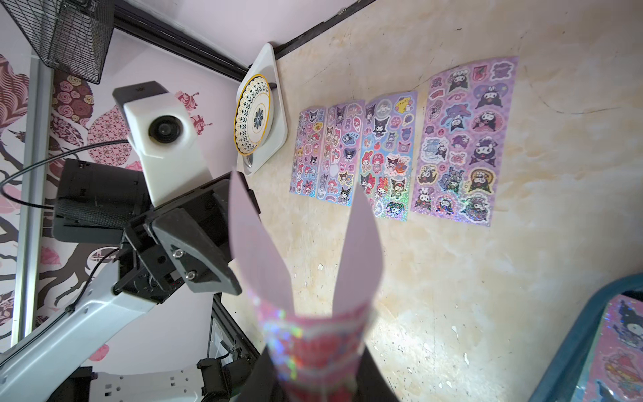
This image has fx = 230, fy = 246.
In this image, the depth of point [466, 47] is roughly 27cm.
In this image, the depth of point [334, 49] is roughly 44cm.
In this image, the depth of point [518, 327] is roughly 22cm.
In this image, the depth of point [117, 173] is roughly 21cm.
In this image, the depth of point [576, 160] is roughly 20cm.
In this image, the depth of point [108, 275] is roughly 26cm.
